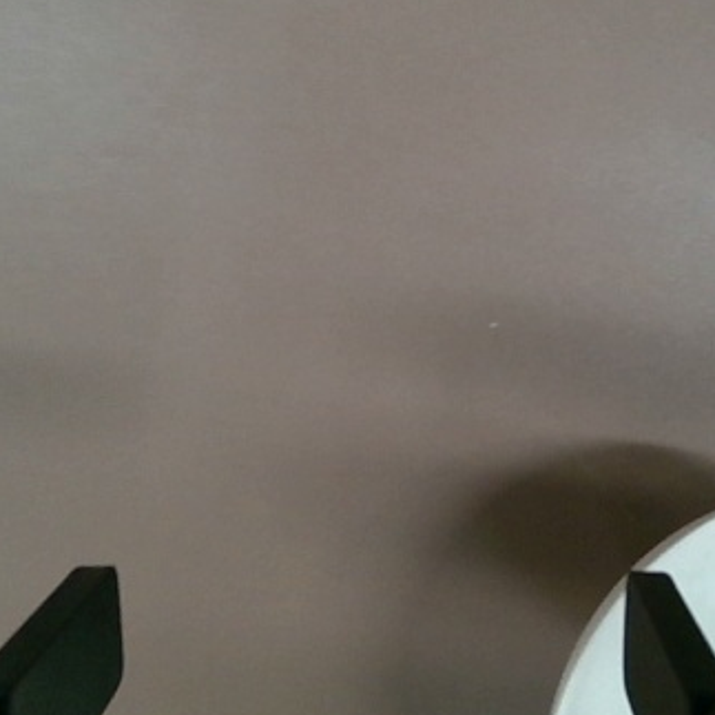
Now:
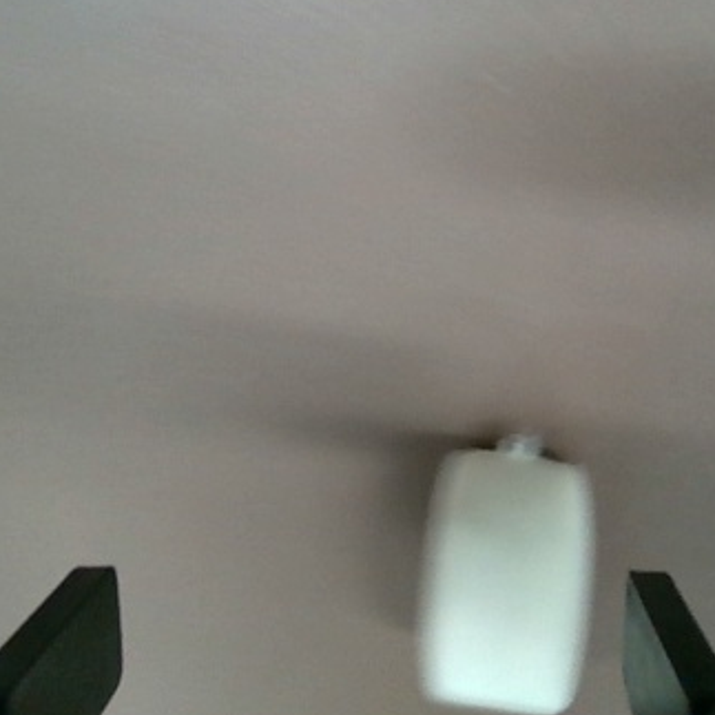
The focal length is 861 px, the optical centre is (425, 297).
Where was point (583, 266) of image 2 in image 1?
[172, 178]
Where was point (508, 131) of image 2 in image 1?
[126, 94]
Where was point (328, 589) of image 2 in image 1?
out of view
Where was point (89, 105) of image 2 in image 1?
out of view
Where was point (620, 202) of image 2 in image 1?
[194, 140]
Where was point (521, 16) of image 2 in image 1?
[134, 28]
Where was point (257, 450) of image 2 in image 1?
out of view
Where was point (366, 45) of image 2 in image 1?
[39, 37]
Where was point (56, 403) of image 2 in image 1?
out of view
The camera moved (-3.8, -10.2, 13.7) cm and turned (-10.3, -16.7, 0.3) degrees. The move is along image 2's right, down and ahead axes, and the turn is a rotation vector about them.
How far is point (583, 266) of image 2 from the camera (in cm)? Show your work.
In image 1: (172, 178)
Lens distortion: small
With the camera's turn undone = (172, 178) rotated by (10.3, 16.7, -0.3) degrees = (425, 23)
Parallax in y = 23 - 266 = -243 px
Pixels from centre = 23 - 297 = -274 px
Depth = (focal length · move down - pixels from centre · move ahead) / parallax = (861 · (-10.2) - (-274) · 13.7) / (-243) = (-8782.2 - (-3753.8)) / (-243) = -5028.4 / (-243) = 20.7 cm
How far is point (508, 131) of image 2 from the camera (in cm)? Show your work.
In image 1: (126, 94)
Lens distortion: small
With the camera's turn undone = (126, 94) rotated by (10.3, 16.7, -0.3) degrees = (378, -61)
Parallax in y = -61 - 131 = -192 px
Pixels from centre = -61 - 297 = -358 px
Depth = (focal length · move down - pixels from centre · move ahead) / parallax = (861 · (-10.2) - (-358) · 13.7) / (-192) = (-8782.2 - (-4904.6)) / (-192) = -3877.6 / (-192) = 20.2 cm
